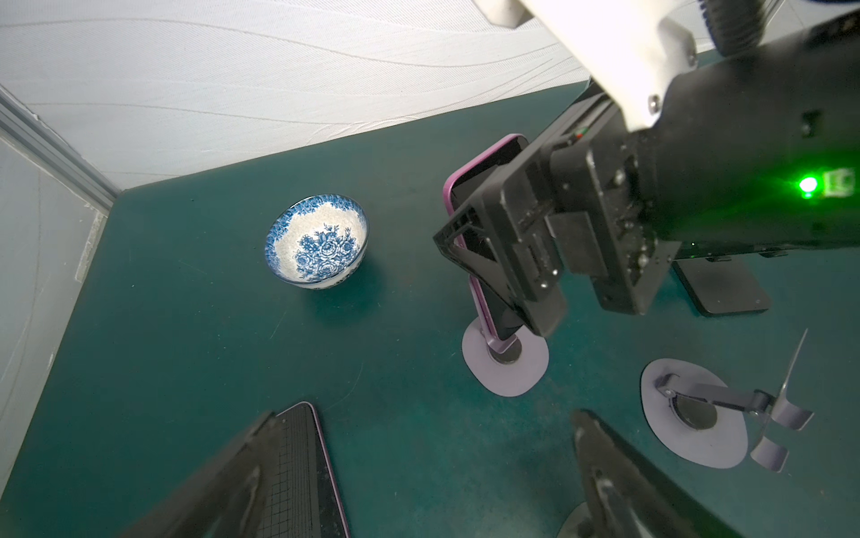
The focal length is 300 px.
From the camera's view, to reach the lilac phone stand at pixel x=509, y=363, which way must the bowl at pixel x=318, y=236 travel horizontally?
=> right
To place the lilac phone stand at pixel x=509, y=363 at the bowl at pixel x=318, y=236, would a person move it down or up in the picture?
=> up
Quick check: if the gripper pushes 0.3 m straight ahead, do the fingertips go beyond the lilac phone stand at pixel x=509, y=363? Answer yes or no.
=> yes
